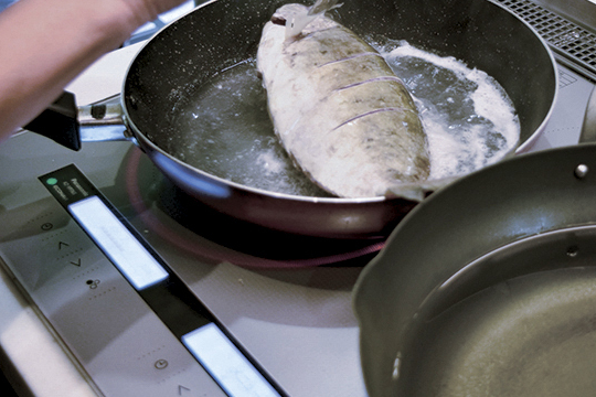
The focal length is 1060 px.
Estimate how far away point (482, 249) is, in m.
0.562
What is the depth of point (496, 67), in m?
0.761
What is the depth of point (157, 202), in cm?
66.3
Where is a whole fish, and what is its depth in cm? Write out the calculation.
Position in the image: (339, 107)
Edges: (273, 17), (396, 182)
Apparent size = sqrt((396 - 273)**2 + (182 - 17)**2) = 206 px
Real size ~ 13.6 cm
Depth = focal length * real size / apparent size = 1060 * 13.6 / 206 = 70.0 cm
